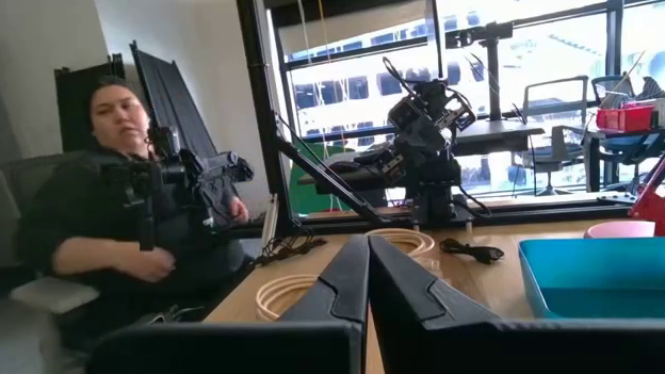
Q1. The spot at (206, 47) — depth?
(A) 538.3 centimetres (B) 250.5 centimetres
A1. B

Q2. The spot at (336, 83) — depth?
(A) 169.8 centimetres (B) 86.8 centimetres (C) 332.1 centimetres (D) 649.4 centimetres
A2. C

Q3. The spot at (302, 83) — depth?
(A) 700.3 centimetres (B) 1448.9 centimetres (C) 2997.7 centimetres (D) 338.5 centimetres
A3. D

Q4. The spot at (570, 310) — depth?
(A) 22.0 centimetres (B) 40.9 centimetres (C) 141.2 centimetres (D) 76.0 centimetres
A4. B

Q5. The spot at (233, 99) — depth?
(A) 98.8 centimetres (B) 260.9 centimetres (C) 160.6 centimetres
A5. B

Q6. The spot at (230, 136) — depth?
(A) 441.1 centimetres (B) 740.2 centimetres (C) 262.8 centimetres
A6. C

